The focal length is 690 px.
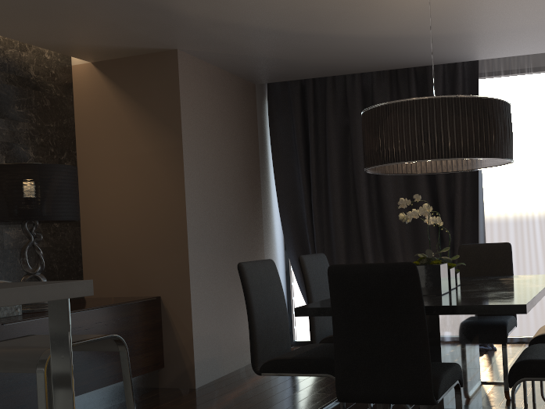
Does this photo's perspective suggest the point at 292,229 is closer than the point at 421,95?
No

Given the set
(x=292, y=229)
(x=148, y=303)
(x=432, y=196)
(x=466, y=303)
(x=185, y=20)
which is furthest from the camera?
(x=292, y=229)

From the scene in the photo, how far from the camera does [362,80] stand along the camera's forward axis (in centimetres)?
639

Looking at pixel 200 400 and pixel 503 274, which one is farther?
pixel 200 400

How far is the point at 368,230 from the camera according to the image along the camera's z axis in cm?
622

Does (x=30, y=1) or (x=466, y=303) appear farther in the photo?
(x=30, y=1)

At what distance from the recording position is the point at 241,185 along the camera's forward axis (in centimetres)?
611

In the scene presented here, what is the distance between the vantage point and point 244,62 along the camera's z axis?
570 centimetres

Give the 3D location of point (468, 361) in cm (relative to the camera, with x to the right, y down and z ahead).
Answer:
(107, 87, 366)

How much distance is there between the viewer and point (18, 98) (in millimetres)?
5275

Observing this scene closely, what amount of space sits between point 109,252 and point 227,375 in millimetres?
1324

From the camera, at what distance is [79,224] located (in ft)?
18.7

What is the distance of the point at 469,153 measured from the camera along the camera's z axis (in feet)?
10.6

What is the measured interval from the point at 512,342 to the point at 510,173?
1.54m

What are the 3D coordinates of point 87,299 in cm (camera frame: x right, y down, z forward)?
(-136, 72, 544)

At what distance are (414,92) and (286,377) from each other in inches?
108

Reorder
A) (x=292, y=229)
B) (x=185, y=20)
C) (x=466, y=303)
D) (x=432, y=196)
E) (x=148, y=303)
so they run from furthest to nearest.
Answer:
(x=292, y=229)
(x=432, y=196)
(x=148, y=303)
(x=185, y=20)
(x=466, y=303)

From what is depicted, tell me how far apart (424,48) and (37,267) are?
320 cm

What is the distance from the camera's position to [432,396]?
8.40 feet

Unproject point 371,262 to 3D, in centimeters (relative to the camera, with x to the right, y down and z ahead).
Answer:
(89, 52, 617)

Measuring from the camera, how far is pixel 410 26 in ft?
15.6

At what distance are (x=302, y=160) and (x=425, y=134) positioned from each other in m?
3.35

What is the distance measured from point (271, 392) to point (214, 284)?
1.10m
